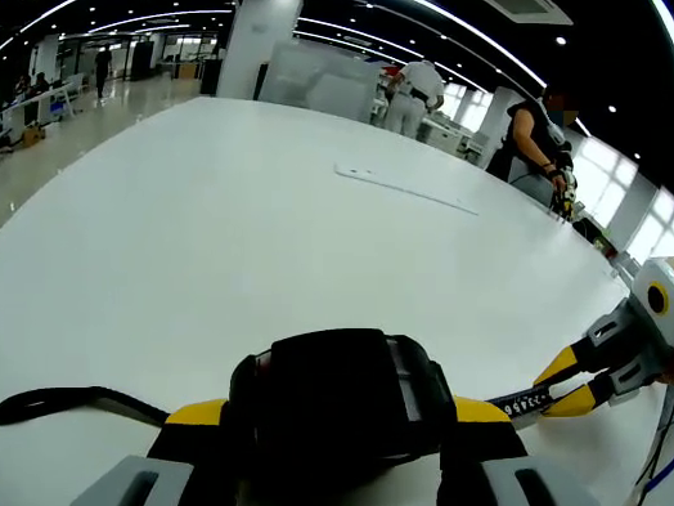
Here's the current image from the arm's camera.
Input: For this photo, is the spot at pixel (481, 372) or the spot at pixel (292, 227) closer to the camera?
Output: spot at pixel (481, 372)
Input: What distance separates the spot at pixel (360, 285) from the camera (mm)? Leave out the unit.
Output: 239
Input: how far between the spot at pixel (530, 395) and the spot at pixel (347, 300)
(Unit: mm) Leave out the unit.
Output: 182
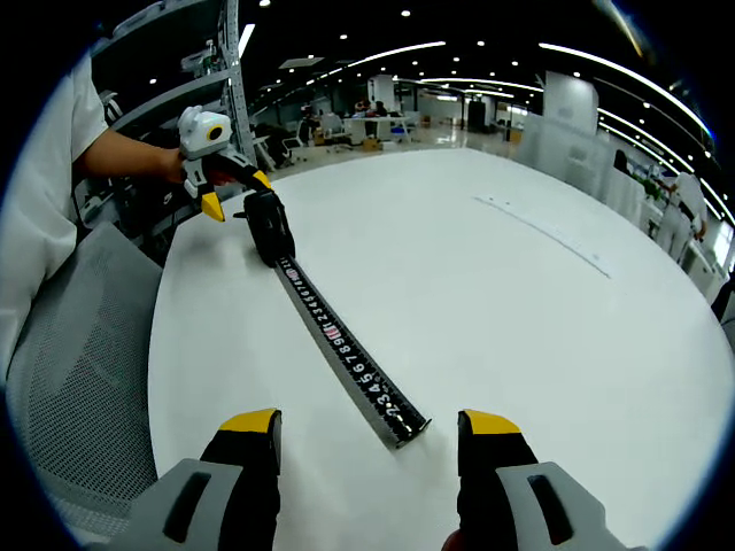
Input: For this photo, is the spot at pixel (312, 445) or the spot at pixel (434, 369) closer to the camera?
Output: spot at pixel (312, 445)
Input: What distance separates the spot at pixel (412, 421) from the camera (mm)? Leave out the unit.
Output: 131
Input: how far between the spot at pixel (434, 369) and the spot at pixel (412, 421)
(Unit: mm) Leave out the unit.
Output: 52
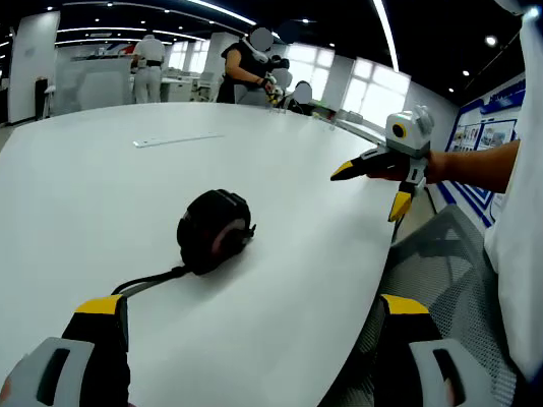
Input: For this photo, is the spot at pixel (354, 78) or the spot at pixel (419, 273) closer to the camera?
Output: spot at pixel (419, 273)
Input: What distance separates the spot at pixel (210, 24) from the camera (mm)? Leave out the unit.
Output: 4288
Input: how far between the spot at pixel (210, 24) and the spot at pixel (273, 116)
(Unit: mm) Leave out the unit.
Output: 5578
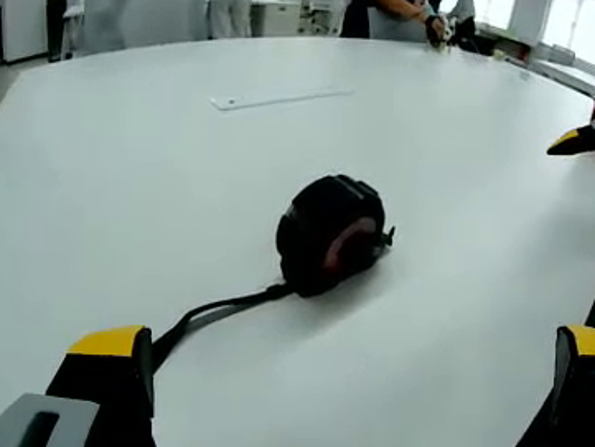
Input: For this photo, is the spot at pixel (98, 86) or the spot at pixel (584, 42) closer to the camera?
Output: spot at pixel (98, 86)
Input: What distance separates the spot at pixel (549, 84) from the camera (mm)? Leave out the unit.
Output: 1333
Input: how far between the spot at pixel (584, 42) and the spot at pixel (211, 431)
(Unit: mm) Leave out the unit.
Output: 5995
